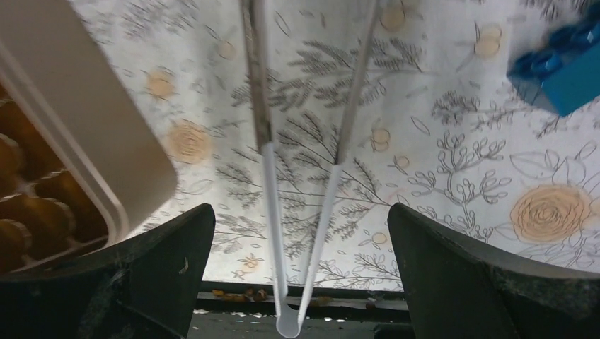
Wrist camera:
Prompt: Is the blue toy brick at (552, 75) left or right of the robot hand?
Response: Right.

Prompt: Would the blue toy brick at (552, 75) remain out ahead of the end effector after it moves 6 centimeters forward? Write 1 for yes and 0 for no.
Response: 0

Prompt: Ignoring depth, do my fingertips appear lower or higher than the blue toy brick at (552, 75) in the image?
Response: Lower.

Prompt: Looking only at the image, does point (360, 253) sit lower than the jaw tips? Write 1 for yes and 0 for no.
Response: 1.

